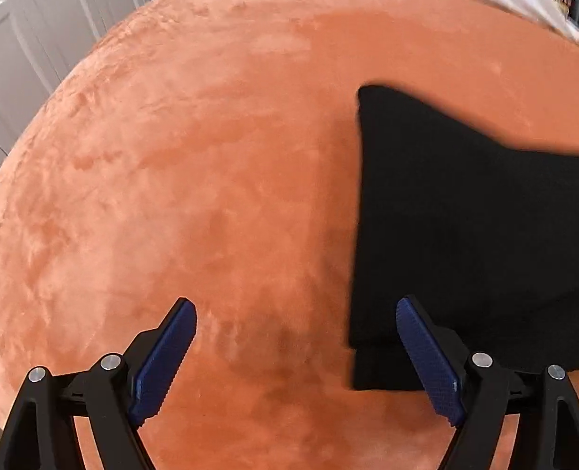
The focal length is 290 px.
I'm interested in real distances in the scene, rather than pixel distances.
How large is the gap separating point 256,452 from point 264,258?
0.412 ft

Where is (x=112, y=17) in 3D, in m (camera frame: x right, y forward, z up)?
(-0.870, 0.920, 1.037)

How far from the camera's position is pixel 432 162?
0.21 m

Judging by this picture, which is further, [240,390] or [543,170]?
[543,170]

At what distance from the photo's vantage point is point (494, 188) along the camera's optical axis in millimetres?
199

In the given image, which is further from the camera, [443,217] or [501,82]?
[501,82]

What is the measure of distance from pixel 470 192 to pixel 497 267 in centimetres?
6.4

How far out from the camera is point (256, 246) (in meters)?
0.20

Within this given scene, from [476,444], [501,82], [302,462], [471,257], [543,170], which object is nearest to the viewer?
[476,444]

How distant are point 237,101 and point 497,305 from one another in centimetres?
29.3

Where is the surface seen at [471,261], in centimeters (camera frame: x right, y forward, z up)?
(12.5, 17.4, -1.9)

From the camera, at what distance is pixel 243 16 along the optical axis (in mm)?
396

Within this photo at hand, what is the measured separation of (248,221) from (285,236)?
0.03 m

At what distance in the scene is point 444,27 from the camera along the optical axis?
0.39 m

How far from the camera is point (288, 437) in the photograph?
0.461 feet

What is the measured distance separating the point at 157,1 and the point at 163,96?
0.53 metres

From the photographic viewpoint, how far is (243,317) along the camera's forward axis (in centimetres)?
17.4

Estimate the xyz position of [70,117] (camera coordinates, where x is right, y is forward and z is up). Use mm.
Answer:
(-298, 290, 155)

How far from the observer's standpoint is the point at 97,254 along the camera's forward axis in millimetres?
197

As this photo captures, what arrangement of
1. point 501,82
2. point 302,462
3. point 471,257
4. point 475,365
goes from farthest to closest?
point 501,82 → point 471,257 → point 302,462 → point 475,365

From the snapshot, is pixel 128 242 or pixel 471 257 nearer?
pixel 471 257

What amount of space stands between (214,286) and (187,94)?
22.3 centimetres

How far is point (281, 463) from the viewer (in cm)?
13.3
